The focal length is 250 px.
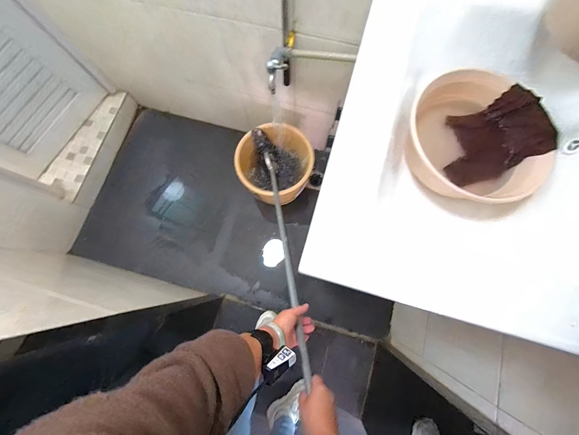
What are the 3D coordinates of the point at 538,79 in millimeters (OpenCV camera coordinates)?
(426, -236, 430)

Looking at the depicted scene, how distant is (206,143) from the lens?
1.620 meters

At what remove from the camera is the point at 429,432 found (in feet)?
3.323

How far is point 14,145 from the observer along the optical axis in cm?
118.3

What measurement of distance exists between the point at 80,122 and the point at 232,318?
133.4 centimetres

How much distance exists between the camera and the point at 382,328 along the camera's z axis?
1.171 m

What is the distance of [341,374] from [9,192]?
163.8 cm

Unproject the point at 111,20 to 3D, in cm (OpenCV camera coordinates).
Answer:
(-82.5, -91.4, 116.5)

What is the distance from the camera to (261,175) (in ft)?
4.029

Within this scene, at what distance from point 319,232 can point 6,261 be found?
1.167 m

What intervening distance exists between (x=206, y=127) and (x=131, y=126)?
0.430 meters

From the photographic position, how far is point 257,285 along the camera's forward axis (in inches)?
48.98

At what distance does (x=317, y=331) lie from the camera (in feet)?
3.833

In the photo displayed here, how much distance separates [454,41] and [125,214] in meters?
1.550

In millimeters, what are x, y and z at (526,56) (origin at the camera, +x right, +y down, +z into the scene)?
(413, -280, 438)

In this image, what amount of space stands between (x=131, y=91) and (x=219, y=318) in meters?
1.456

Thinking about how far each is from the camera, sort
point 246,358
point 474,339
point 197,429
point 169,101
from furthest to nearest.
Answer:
point 169,101, point 474,339, point 246,358, point 197,429

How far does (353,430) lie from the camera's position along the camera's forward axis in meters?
1.020

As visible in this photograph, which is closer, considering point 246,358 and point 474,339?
point 246,358

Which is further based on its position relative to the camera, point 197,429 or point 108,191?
point 108,191

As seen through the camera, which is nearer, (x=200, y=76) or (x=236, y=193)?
(x=200, y=76)

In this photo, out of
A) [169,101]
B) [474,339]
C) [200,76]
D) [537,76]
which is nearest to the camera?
[537,76]

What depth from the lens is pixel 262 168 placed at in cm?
122.8
